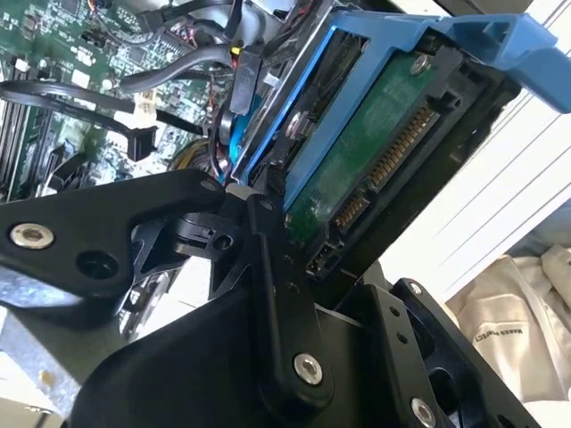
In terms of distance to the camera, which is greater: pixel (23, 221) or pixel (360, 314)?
pixel (360, 314)
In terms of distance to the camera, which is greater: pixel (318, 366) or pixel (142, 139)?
pixel (142, 139)
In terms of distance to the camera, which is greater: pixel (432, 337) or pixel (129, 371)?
pixel (432, 337)
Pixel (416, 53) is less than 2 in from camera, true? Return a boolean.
false
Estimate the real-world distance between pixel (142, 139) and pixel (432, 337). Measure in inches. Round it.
6 in
